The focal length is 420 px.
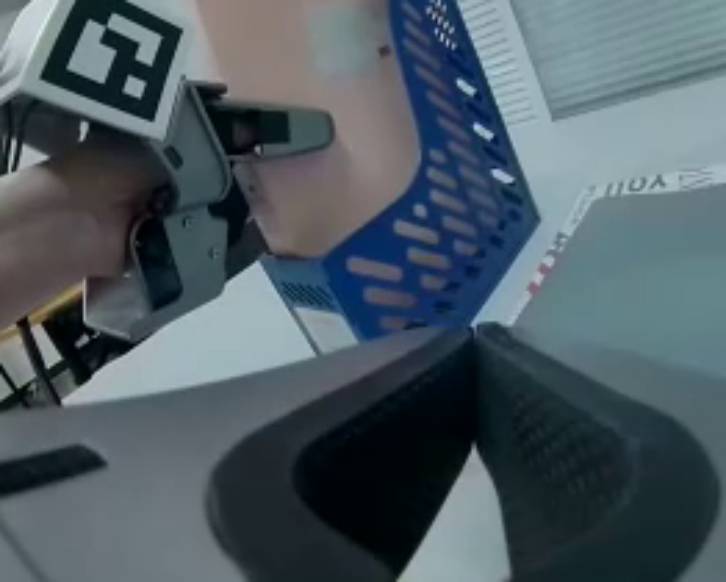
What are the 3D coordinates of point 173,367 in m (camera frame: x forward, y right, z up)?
(0.575, -0.243, -0.106)

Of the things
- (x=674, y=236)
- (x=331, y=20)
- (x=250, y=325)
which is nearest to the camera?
(x=674, y=236)

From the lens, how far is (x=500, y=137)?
1.271 ft

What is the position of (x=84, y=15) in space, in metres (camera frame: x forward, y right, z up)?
(0.142, -0.124, 0.100)

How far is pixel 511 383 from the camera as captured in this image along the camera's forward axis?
0.305 feet

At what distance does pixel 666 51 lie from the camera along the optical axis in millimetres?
530

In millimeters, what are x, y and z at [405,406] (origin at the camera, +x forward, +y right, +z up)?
(90, 8, -23)

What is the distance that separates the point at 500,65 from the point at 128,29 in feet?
2.562

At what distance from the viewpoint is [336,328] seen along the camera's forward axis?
0.985 ft

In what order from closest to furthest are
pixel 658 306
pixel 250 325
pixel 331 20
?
1. pixel 658 306
2. pixel 331 20
3. pixel 250 325

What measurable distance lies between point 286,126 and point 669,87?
733 millimetres

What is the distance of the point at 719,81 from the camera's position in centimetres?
46.7

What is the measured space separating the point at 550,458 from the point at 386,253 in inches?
8.73

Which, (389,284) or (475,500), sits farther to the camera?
(389,284)

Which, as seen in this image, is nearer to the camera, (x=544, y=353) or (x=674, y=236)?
(x=544, y=353)

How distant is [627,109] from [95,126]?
0.744m

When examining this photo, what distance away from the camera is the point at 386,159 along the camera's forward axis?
1.020ft

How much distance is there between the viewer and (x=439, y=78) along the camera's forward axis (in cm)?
32.8

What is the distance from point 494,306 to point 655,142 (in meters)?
0.333

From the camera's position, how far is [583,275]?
24.7 centimetres

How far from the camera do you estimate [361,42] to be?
288mm
